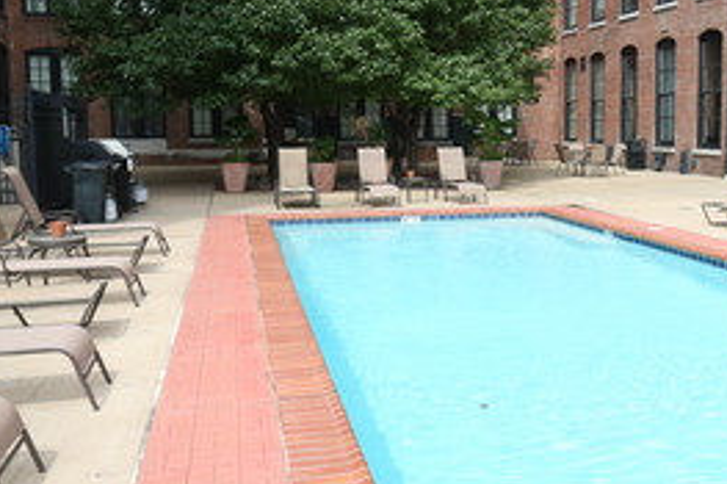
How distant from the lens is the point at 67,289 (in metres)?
6.36

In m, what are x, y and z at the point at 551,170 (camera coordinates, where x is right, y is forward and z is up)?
(4.90, 24.04, 1.87)

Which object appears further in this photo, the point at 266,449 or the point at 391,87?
the point at 391,87

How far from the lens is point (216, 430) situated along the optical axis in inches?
159

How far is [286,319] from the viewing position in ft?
20.1

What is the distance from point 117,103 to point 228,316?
529 inches

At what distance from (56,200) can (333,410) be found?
9.97 m

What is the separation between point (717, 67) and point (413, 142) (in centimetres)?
732

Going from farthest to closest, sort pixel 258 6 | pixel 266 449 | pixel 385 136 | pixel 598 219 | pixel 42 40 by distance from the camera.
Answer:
pixel 42 40
pixel 385 136
pixel 258 6
pixel 598 219
pixel 266 449

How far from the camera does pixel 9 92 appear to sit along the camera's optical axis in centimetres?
2867

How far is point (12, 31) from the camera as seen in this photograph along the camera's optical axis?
97.1 ft

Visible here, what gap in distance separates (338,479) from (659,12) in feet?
70.9

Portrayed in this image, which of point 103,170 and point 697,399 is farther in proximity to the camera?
point 103,170

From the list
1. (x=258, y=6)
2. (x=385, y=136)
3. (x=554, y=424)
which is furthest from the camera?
(x=385, y=136)

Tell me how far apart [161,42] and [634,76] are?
510 inches

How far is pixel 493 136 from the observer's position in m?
19.2

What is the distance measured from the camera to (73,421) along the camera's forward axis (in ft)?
14.6

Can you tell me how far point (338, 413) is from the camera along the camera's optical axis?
13.7 feet

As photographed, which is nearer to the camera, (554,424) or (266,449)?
(266,449)

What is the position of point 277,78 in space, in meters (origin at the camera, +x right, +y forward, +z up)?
(-1.36, 16.65, 2.77)

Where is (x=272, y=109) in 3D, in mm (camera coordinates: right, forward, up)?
(-1665, 19108, 2585)

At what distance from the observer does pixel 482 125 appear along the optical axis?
63.5 ft

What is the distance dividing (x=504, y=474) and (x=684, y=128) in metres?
18.8
